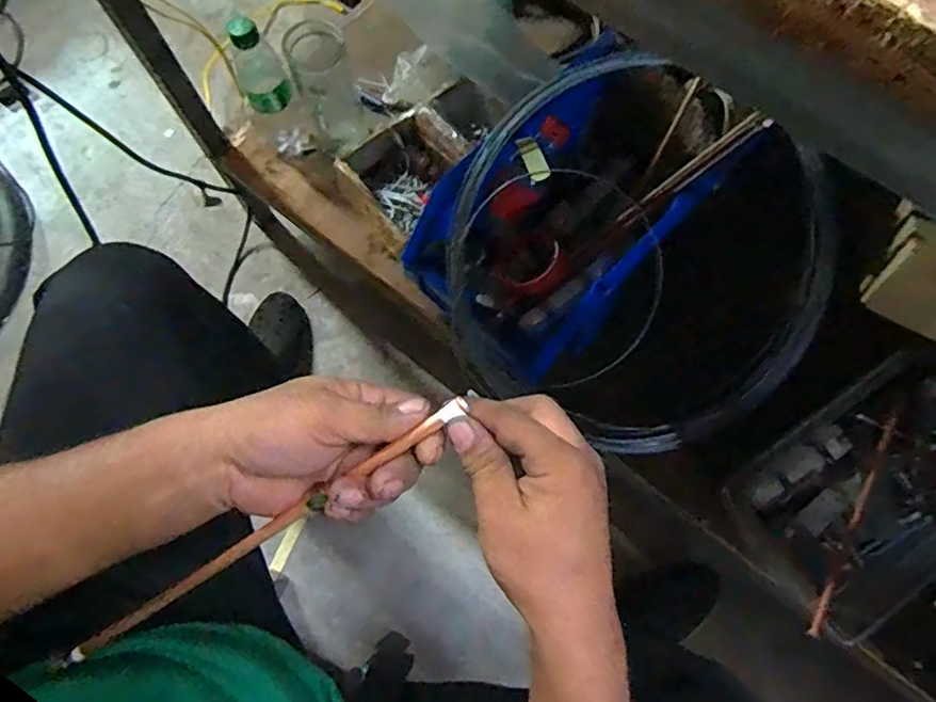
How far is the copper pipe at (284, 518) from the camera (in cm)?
35.9
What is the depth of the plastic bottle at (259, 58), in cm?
71.4
